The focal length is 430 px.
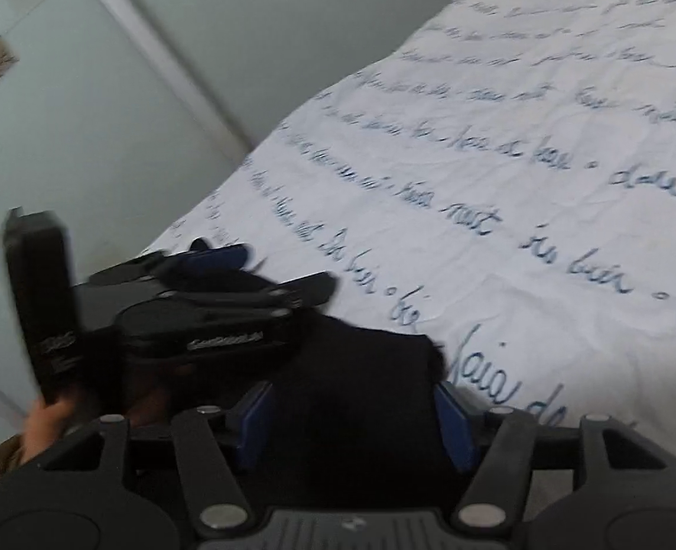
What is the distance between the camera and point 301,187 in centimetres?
43.8

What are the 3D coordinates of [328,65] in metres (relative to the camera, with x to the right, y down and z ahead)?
(-0.023, -0.467, 0.906)

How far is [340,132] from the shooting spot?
1.612ft

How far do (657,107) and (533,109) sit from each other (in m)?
0.10

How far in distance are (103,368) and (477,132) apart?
1.022 ft

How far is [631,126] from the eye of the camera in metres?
0.22

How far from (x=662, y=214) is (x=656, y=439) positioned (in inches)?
4.40

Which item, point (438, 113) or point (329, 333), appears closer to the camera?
point (329, 333)

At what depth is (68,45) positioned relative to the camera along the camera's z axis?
0.64 m

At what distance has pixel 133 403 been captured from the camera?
0.25 metres

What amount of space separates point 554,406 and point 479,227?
128 millimetres

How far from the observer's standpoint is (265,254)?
0.39 metres

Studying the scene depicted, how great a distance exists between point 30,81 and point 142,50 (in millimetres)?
233

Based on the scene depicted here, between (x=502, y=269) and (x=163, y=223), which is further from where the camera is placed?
(x=163, y=223)

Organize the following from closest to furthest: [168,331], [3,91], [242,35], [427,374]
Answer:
[427,374], [168,331], [3,91], [242,35]

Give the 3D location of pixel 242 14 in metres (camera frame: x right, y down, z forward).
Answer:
(-0.203, -0.545, 0.791)

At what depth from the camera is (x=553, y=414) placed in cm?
14.0

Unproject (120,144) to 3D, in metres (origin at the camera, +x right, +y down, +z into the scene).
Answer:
(-0.419, -0.251, 0.749)

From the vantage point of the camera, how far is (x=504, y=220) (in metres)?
0.24

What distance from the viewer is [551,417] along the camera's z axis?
14.0cm

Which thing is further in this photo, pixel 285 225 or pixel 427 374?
pixel 285 225

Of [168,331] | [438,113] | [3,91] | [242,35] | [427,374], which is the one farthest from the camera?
[242,35]

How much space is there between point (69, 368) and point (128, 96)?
70.5 cm
